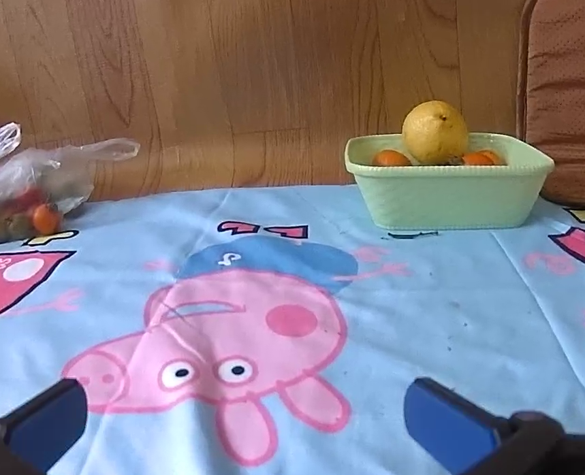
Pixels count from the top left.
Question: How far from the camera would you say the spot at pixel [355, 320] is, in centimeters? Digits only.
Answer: 28.9

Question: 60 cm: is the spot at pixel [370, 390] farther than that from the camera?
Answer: no

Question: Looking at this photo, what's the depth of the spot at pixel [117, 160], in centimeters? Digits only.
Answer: 57.4

